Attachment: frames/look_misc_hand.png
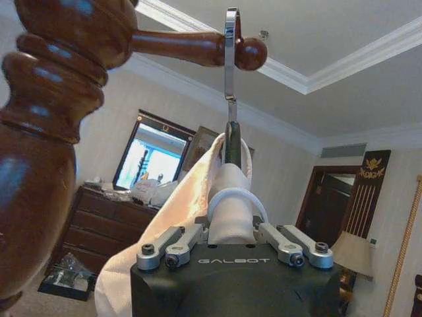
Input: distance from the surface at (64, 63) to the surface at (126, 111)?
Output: 10.3 feet
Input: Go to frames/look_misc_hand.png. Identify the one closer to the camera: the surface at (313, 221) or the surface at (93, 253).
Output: The surface at (93, 253)
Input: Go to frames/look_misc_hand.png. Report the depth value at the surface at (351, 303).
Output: 8.0 feet
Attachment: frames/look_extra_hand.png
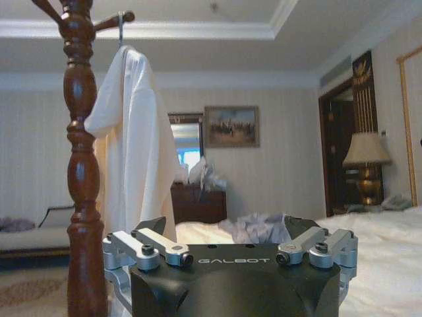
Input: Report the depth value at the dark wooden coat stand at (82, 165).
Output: 2.2 feet
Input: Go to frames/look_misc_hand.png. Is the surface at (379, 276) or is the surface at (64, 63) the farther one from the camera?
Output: The surface at (379, 276)
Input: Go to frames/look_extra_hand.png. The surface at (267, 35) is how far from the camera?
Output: 9.7 feet
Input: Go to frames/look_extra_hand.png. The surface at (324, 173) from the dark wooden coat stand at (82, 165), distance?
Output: 12.4 feet
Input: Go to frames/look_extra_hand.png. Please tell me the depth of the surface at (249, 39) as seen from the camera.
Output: 9.8 feet
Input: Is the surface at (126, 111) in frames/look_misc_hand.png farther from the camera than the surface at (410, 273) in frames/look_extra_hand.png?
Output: Yes
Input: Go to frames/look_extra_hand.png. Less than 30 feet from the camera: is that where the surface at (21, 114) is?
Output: Yes
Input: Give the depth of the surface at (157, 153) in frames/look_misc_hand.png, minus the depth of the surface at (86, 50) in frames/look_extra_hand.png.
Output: 8.2 feet
